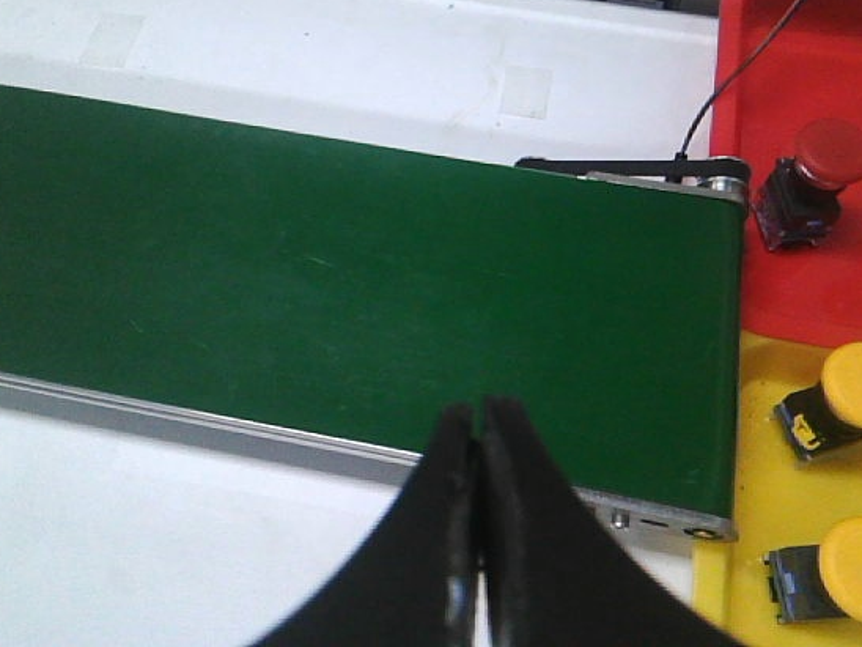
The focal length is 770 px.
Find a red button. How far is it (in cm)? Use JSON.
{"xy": [834, 151], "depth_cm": 37.9}
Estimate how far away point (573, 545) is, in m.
0.07
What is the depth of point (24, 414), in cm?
39.9
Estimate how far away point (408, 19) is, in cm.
52.8
